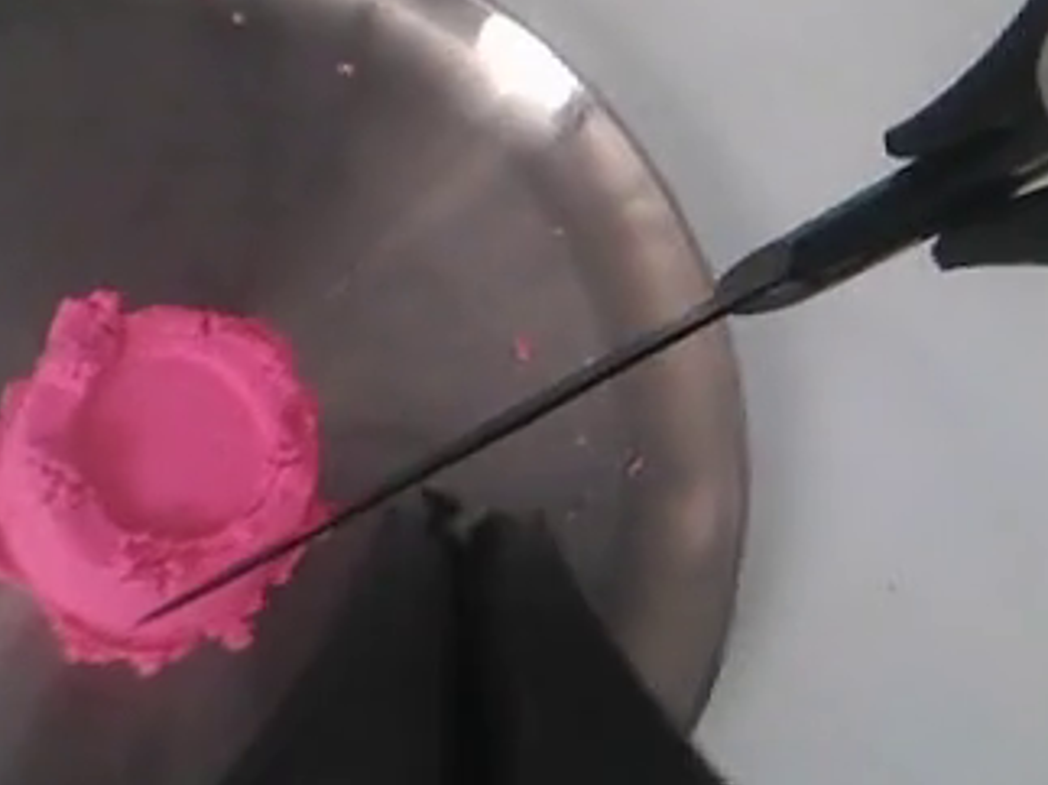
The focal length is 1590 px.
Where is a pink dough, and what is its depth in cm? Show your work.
Position in the image: (147, 458)
Opposite edges: (58, 631), (243, 318)
Size in the image = sqrt((243 - 58)**2 + (631 - 318)**2) = 364 px
Actual size ~ 7.3 cm
Depth = focal length * actual size / size in the image = 1590 * 7.3 / 364 = 31.9 cm
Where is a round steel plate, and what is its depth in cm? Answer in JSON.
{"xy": [183, 95], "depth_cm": 39.0}
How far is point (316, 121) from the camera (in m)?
0.398
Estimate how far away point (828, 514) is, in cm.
39.4
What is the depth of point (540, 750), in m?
0.083
